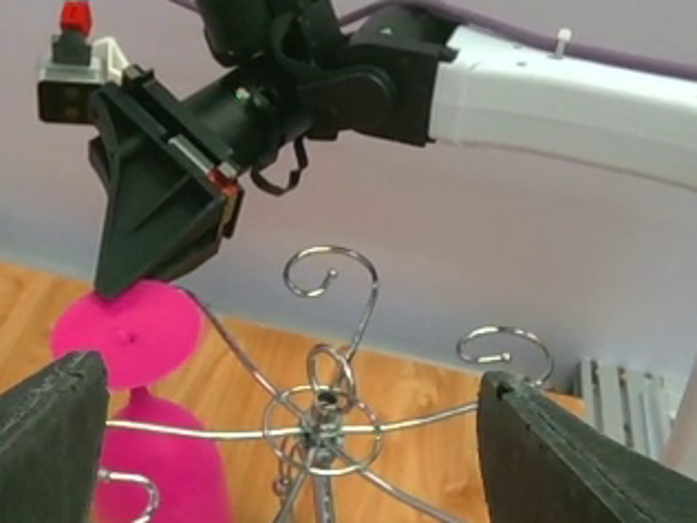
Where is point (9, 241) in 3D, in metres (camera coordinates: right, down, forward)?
(-0.407, -0.024, 1.009)

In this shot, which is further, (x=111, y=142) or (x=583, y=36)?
(x=583, y=36)

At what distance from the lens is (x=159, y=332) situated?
42.5 cm

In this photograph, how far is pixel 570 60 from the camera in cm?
47.9

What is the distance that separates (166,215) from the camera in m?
0.461

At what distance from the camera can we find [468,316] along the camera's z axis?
3.145 feet

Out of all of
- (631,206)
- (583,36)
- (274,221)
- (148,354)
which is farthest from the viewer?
(274,221)

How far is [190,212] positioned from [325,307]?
0.534 meters

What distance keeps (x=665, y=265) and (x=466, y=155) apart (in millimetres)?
230

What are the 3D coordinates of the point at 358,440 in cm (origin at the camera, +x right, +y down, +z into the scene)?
(0.9, 17.2, 83.0)

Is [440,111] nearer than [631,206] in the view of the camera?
Yes

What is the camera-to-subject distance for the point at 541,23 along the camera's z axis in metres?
0.749

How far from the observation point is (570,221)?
2.837 ft

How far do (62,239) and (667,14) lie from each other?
67.9 cm

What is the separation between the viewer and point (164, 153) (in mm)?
465

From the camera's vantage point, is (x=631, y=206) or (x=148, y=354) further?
(x=631, y=206)

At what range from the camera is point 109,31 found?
0.827 meters

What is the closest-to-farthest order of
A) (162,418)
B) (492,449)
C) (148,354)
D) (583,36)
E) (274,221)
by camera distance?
(492,449)
(148,354)
(162,418)
(583,36)
(274,221)

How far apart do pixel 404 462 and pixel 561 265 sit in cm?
26.0

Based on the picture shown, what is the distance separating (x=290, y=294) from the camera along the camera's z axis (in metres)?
0.985

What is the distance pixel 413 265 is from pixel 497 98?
0.464 metres

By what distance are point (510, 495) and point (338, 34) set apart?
413 mm

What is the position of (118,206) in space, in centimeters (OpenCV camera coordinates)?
(-12.5, -3.0, 45.9)
